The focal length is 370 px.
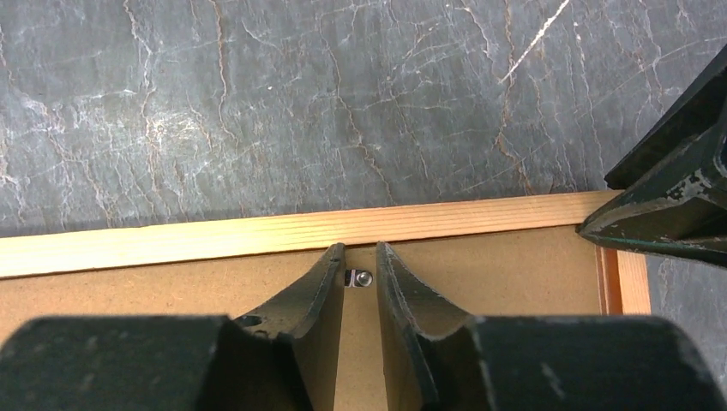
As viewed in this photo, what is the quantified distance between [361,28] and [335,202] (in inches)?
3.23

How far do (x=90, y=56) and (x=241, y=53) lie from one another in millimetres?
62

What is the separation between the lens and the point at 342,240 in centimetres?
15.8

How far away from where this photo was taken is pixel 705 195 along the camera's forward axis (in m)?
0.094

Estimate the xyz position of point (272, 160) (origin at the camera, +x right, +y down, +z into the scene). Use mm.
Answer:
(-40, -21, 165)

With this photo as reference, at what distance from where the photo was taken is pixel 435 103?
0.576 feet

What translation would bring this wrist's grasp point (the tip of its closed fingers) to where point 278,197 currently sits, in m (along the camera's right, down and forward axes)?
(-0.036, -0.021, 0.015)

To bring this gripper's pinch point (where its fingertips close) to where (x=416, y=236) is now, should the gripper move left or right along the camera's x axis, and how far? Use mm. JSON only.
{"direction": "right", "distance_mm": 25}

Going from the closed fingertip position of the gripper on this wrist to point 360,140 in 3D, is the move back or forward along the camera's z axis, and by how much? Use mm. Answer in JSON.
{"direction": "forward", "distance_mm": 21}

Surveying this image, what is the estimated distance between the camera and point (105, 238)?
149mm

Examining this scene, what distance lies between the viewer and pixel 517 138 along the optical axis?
18.1 cm

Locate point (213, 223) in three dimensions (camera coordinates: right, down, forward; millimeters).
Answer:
(-62, 7, 155)

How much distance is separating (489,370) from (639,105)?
0.218 metres

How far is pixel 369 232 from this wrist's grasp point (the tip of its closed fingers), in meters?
0.012

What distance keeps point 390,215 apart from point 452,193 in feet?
0.117

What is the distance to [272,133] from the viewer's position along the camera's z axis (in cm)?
16.5

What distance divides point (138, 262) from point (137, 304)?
0.018m

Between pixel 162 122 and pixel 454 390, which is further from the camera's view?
pixel 162 122

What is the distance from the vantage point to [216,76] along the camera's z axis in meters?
0.163

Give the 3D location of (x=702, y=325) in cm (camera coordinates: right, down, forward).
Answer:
(17.7, 6.2, 19.1)

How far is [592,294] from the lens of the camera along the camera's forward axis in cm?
17.4

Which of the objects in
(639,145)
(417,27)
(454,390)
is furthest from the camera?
(417,27)

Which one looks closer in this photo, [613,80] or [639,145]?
[639,145]

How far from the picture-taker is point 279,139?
16.5cm

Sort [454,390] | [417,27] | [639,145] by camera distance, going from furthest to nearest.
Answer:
1. [417,27]
2. [639,145]
3. [454,390]

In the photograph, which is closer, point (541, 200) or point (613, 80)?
point (541, 200)

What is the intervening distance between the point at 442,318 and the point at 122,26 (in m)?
0.177
